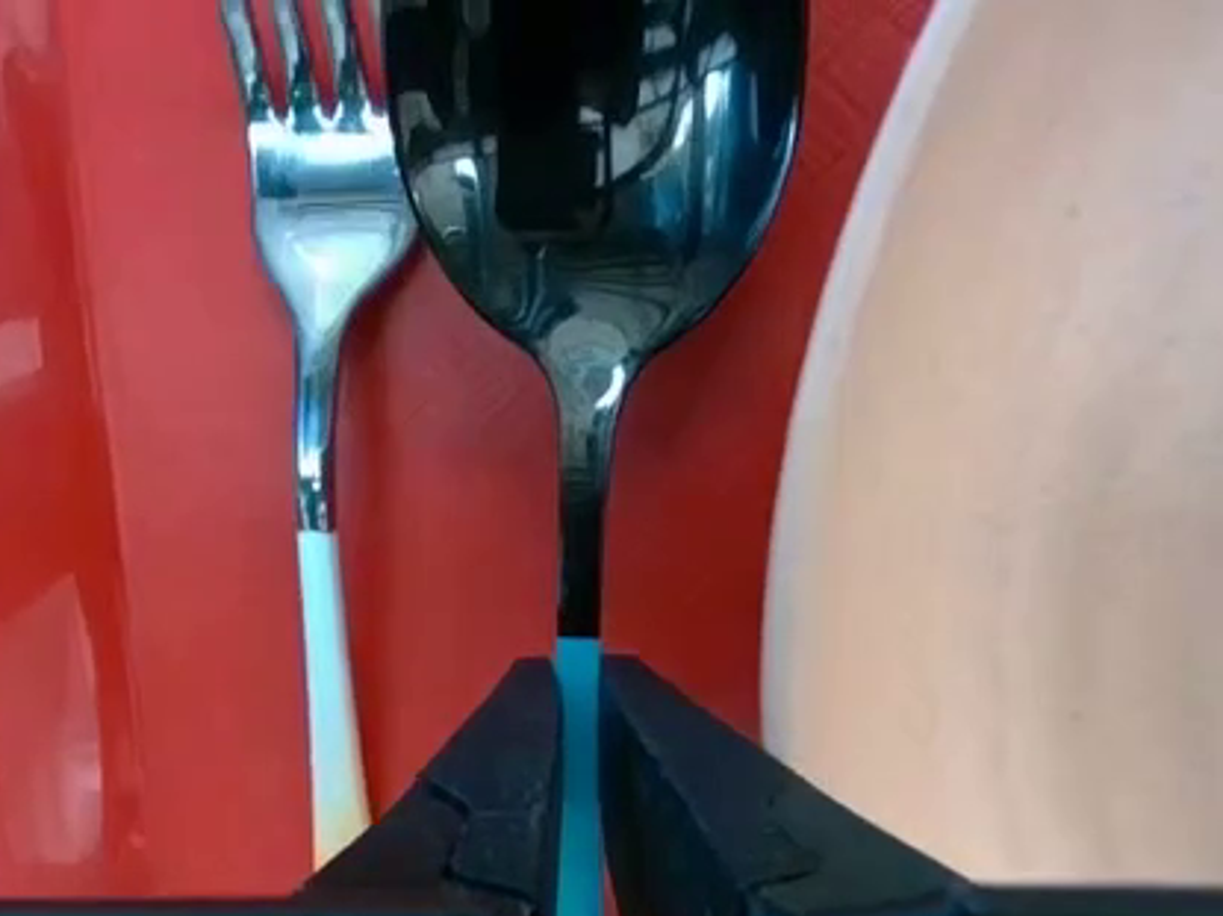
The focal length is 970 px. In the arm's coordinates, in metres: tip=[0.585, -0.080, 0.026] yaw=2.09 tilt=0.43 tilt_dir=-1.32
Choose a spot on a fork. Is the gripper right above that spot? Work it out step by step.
Fork: at (334, 222)
Where the gripper would land: (633, 637)
Offset right in the image ≈ -0.040 m
Offset up in the image ≈ 0.053 m
Image right, in the arm's axes = (cos(yaw), sin(yaw)) = (cos(2.09), sin(2.09)) = (-0.496, 0.868)
Image up, in the arm's axes = (-sin(yaw), cos(yaw)) = (-0.868, -0.496)
Move = offset right × image right + offset up × image up = -0.040 × (-0.496, 0.868) + 0.053 × (-0.868, -0.496) = (-0.026, -0.061) m
Target = tip + move = (0.585, -0.080) + (-0.026, -0.061) = (0.559, -0.141) m
Length of the move = √((-0.026)² + (-0.061)²) = 0.066 m
Lined up (within 0.02 m)? 0.066 ≥ 0.02, so no
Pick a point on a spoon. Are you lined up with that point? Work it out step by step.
Spoon: at (596, 116)
Where the gripper would land: (633, 637)
Offset right in the image ≈ 0.000 m
Offset up in the image ≈ 0.061 m
Image right, in the arm's axes = (cos(yaw), sin(yaw)) = (cos(2.09), sin(2.09)) = (-0.496, 0.868)
Image up, in the arm's axes = (-sin(yaw), cos(yaw)) = (-0.868, -0.496)
Move = offset right × image right + offset up × image up = 0.000 × (-0.496, 0.868) + 0.061 × (-0.868, -0.496) = (-0.053, -0.030) m
Target = tip + move = (0.585, -0.080) + (-0.053, -0.030) = (0.532, -0.110) m
Length of the move = √((-0.053)² + (-0.030)²) = 0.061 m
Lined up (within 0.02 m)? 0.061 ≥ 0.02, so no
